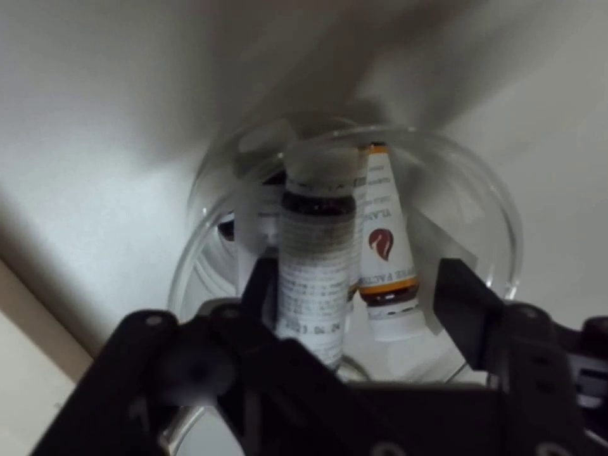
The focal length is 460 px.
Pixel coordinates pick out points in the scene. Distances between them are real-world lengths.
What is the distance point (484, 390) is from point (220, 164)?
0.133 m

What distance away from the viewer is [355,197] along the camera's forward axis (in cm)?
14.9

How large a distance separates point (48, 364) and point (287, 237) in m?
0.112

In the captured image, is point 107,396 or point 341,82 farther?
point 341,82

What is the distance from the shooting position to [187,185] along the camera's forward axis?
0.629ft

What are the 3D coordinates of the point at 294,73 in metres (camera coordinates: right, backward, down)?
(-0.004, -0.184, -0.061)

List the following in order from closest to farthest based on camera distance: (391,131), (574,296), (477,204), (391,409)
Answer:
1. (391,409)
2. (391,131)
3. (477,204)
4. (574,296)

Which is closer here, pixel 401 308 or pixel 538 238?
pixel 401 308

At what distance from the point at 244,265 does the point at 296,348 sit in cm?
7.1

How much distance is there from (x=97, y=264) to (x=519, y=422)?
0.564ft

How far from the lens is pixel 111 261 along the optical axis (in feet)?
0.646

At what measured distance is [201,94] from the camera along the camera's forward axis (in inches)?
6.98

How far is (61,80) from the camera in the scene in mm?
161

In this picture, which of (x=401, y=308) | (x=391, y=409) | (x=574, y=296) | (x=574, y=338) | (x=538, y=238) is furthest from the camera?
(x=574, y=296)

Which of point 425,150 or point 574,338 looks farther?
point 425,150

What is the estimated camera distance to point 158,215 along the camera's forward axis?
0.194 m

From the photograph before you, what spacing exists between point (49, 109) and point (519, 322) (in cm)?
16.7

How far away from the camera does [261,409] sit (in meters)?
0.096

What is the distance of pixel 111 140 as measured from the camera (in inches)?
6.88

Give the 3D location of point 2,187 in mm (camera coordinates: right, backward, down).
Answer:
(-115, -170, -16)

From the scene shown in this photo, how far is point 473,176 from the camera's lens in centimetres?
22.8

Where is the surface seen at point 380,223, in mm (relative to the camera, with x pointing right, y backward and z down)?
(28, -174, -1)

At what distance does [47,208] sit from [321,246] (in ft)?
0.373
